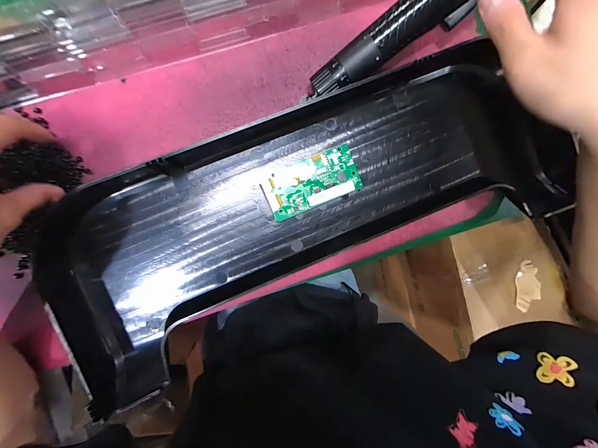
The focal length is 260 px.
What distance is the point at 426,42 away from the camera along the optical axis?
0.280m

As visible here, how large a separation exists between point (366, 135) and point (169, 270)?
241mm

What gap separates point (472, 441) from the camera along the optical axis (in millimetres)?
212

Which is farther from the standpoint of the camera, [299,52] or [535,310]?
[535,310]

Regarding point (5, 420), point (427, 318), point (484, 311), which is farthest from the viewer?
point (427, 318)

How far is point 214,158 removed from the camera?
0.258 meters

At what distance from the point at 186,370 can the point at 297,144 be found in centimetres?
36.5

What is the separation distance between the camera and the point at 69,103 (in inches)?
9.78

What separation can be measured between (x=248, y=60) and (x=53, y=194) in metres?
0.215

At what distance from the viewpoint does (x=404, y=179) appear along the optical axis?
0.279 metres

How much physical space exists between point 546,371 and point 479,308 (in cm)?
37.9

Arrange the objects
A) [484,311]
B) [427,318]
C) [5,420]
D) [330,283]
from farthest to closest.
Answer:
[427,318] > [484,311] > [330,283] > [5,420]

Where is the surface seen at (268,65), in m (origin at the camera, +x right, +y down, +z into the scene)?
(-0.031, -0.161, 0.267)

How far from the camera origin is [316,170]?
26.3 centimetres

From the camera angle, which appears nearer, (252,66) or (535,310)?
(252,66)

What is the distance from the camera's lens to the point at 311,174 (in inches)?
10.34

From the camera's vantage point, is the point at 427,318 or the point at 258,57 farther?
the point at 427,318

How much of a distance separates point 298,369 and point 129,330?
0.212 m

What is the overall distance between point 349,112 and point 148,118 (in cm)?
20.0

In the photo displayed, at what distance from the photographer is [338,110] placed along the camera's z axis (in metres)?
0.269

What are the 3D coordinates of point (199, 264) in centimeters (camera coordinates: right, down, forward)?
(-9.8, 4.0, 26.0)

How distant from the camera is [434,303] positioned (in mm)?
668

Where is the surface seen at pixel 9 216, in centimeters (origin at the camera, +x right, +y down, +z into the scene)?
(-19.8, -0.5, 18.0)
